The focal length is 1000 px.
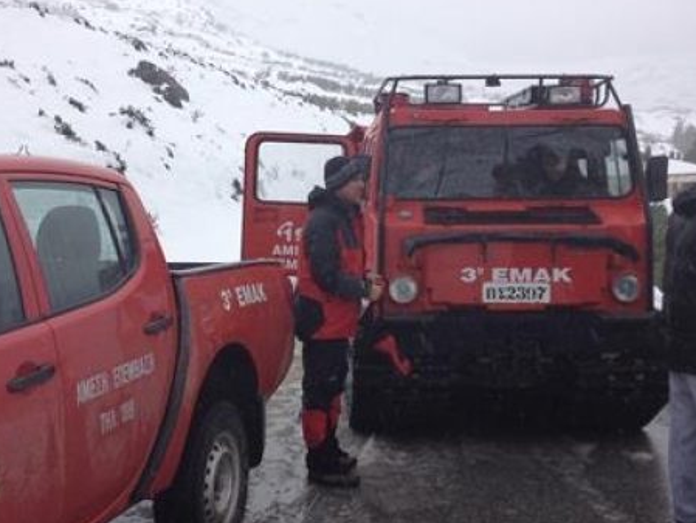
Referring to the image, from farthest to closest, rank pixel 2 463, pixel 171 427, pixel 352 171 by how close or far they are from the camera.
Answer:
pixel 352 171
pixel 171 427
pixel 2 463

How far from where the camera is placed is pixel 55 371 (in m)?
3.26

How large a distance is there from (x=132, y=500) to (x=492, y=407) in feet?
13.9

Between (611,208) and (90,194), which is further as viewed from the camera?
(611,208)

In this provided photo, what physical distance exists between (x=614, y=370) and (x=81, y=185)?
3.80 meters

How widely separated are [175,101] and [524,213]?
91.8ft

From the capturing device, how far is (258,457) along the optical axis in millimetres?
5165

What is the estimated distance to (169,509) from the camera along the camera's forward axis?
4.36 meters

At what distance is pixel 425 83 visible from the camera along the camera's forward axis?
304 inches

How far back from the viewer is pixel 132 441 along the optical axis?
3799 millimetres

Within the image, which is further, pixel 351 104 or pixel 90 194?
pixel 351 104

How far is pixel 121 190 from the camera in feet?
14.4

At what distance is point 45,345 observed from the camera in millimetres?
3243

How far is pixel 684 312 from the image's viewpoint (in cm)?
461

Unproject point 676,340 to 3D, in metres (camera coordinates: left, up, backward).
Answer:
(-1.53, -0.37, -4.65)

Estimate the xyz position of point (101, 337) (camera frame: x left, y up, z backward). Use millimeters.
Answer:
(892, -274, -3605)

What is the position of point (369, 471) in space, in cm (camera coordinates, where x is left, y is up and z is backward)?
(-13, -129, -619)

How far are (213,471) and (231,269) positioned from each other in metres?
0.98

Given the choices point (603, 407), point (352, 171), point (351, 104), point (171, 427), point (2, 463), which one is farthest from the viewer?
point (351, 104)

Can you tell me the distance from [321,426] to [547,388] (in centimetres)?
159

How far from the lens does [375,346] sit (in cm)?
647

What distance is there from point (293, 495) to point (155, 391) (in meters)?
1.95

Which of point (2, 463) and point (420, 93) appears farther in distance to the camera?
point (420, 93)
